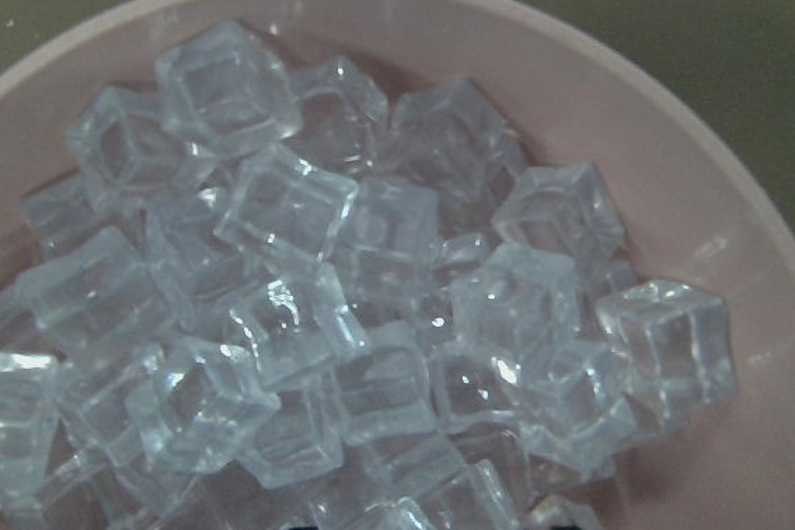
Could you tell me the width of the ice @ (229, 104)?
Answer: About 0.029m, judging by the image.
What distance is the ice @ (229, 104) from the camera at?
Answer: Its depth is about 0.144m.
